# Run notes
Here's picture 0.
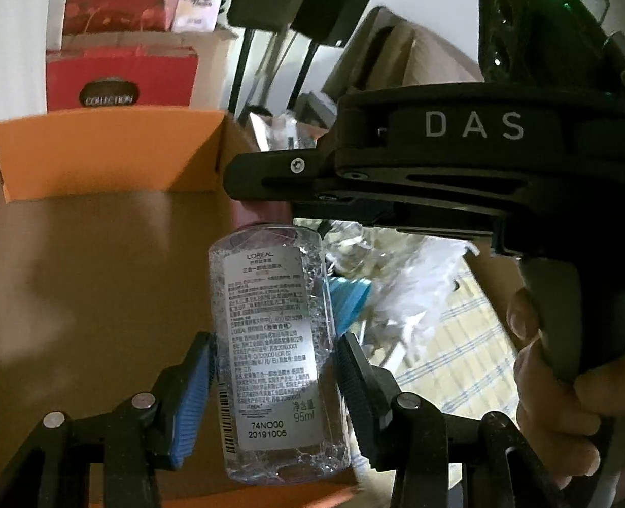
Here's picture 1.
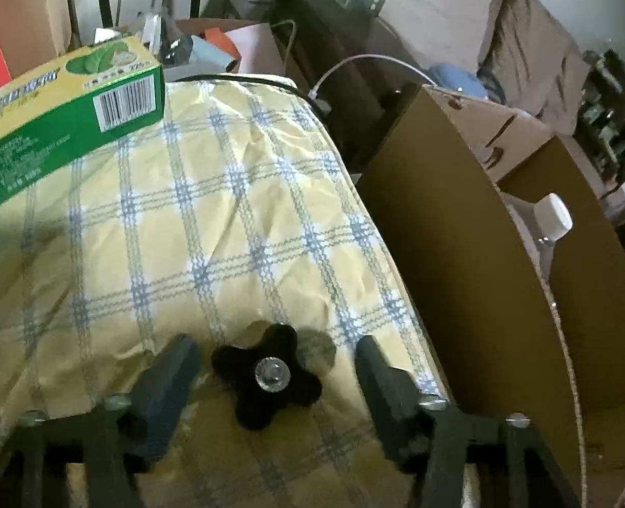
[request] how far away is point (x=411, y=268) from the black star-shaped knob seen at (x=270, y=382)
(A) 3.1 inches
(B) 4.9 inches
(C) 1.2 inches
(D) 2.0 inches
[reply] (B)
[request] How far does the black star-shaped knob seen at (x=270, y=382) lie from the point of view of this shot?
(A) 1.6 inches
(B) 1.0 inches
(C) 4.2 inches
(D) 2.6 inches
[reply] (C)
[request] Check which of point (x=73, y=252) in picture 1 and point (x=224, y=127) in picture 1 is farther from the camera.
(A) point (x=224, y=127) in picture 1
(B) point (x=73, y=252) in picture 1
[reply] (A)
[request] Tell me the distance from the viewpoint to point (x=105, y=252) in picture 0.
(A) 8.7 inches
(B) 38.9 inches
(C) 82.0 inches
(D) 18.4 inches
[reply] (A)
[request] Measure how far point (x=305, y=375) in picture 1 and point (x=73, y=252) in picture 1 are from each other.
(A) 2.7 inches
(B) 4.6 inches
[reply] (B)
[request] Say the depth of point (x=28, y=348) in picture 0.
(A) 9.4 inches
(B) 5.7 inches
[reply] (B)
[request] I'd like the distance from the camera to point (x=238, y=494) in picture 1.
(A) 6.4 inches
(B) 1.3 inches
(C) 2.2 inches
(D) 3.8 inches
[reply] (D)
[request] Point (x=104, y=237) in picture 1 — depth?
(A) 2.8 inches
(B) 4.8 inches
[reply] (B)
